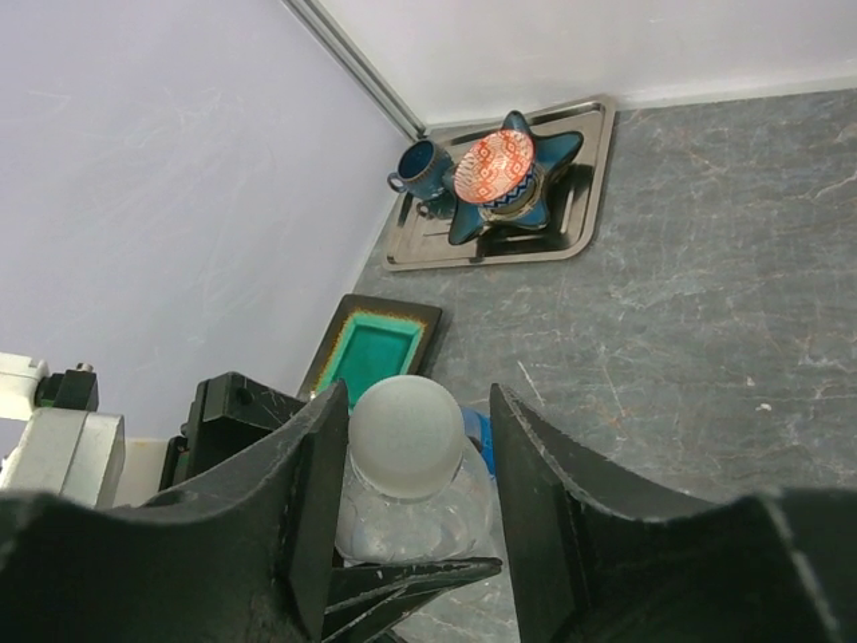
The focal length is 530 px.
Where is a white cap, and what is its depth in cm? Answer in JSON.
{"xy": [406, 425], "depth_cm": 14.6}
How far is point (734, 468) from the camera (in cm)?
45.1
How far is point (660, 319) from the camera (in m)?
0.545
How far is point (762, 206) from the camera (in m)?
0.532
